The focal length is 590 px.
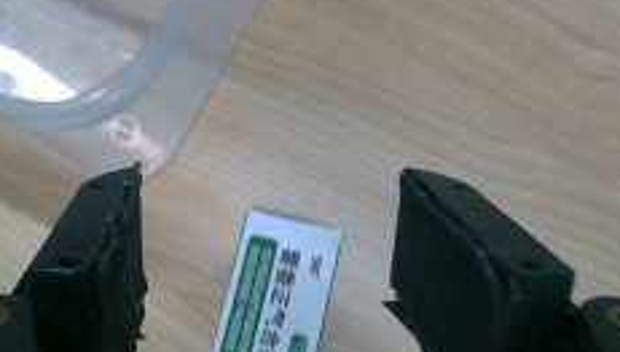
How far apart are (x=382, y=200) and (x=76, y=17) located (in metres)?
0.17

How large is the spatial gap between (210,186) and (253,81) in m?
0.06

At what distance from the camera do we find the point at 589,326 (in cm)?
7.1

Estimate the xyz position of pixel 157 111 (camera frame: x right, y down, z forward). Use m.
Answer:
(-0.071, -0.030, 0.263)

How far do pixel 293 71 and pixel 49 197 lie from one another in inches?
5.07

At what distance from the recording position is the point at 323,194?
26.6 cm

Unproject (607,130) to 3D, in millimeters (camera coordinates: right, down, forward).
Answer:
(133, -21, 287)

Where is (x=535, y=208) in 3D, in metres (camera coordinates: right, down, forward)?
(0.097, 0.014, 0.274)

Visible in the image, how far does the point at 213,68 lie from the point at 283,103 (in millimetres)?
37

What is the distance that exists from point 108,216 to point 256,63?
0.678 ft

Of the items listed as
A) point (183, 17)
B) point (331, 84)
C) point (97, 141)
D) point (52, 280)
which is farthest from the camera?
point (331, 84)

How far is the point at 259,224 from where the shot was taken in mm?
164

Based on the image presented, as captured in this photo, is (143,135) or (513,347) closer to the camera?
(513,347)

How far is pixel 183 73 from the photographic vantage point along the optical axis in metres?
0.27

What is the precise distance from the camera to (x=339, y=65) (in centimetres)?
28.4

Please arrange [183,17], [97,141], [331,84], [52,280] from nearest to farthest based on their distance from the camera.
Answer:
[52,280] → [183,17] → [97,141] → [331,84]

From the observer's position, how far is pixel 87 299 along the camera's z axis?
69mm

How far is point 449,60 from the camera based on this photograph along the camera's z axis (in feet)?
0.95

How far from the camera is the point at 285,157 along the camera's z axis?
0.27m

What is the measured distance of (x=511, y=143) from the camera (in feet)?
0.92

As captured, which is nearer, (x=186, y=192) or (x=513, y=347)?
(x=513, y=347)

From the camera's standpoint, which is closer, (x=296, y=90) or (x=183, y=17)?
(x=183, y=17)

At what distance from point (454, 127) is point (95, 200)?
218 mm
